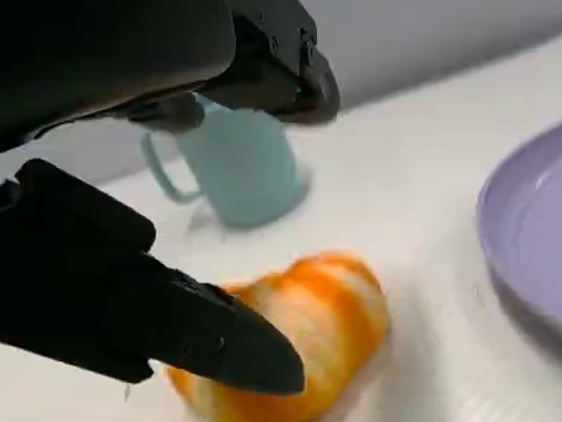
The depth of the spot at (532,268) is 208 mm.
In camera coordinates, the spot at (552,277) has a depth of 201 mm.
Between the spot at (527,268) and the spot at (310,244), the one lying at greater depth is the spot at (310,244).
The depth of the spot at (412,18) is 432 mm.
